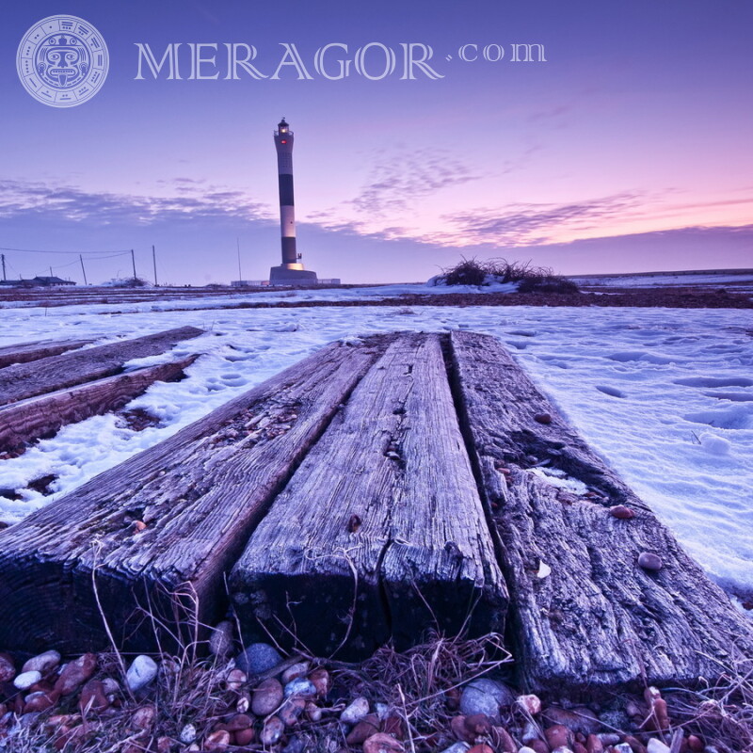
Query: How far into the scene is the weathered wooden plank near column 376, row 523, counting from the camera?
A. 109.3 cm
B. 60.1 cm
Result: A. 109.3 cm
